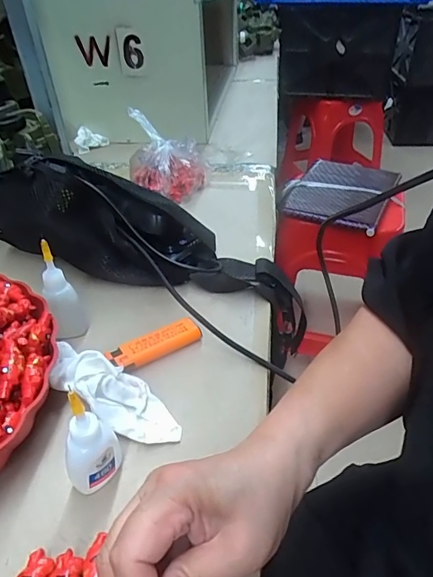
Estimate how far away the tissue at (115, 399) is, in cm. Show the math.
Endpoints: (58, 354), (180, 440)
Real span ~ 10.9 cm
Span in the image = sqrt((180 - 58)**2 + (440 - 354)**2) = 149 px
Focal length ~ 440 px
Distance from the camera = focal length * real span / span in the image = 440 * 10.9 / 149 = 32.2 cm
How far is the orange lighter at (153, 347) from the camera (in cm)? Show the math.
Endpoints: (112, 363), (197, 325)
Real span ~ 7.8 cm
Span in the image = sqrt((197 - 112)**2 + (363 - 325)**2) = 93 px
Distance from the camera = focal length * real span / span in the image = 440 * 7.8 / 93 = 36.9 cm
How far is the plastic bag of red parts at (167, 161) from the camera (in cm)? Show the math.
Endpoints: (129, 108), (188, 199)
Real span ~ 14.8 cm
Span in the image = sqrt((188 - 129)**2 + (199 - 108)**2) = 108 px
Distance from the camera = focal length * real span / span in the image = 440 * 14.8 / 108 = 60.3 cm
